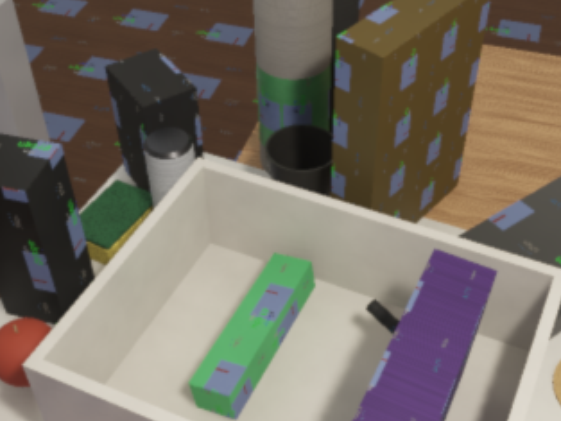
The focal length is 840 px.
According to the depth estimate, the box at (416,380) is 64.7 cm from the camera.
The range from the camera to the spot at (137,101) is 92.1 cm.
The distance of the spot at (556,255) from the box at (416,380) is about 34.1 cm.
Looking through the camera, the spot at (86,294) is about 77.3 cm away.
